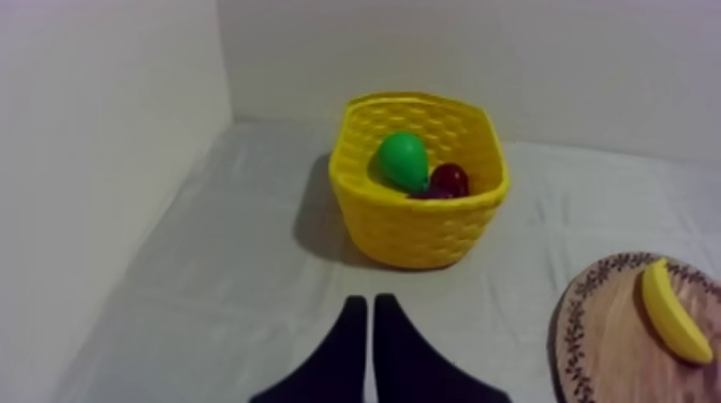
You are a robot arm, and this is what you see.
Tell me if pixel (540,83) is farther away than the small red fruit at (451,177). Yes
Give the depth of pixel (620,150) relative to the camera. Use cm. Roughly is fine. 64 cm
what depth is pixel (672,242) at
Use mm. 462 mm
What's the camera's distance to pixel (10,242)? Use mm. 281 mm
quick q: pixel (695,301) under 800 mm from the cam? Yes
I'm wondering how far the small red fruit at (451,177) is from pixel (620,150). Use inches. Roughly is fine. 15 in
